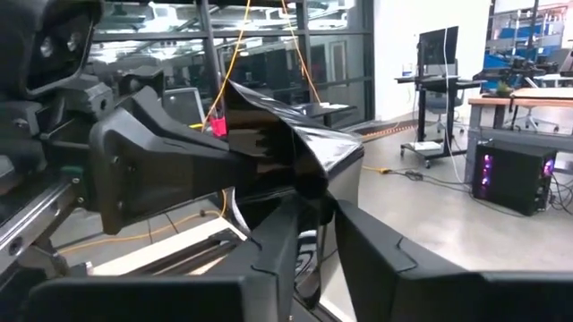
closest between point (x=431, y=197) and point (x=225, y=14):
point (x=431, y=197)
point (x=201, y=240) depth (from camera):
74 centimetres
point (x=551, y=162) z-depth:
213 centimetres
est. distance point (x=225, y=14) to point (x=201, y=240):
368 centimetres
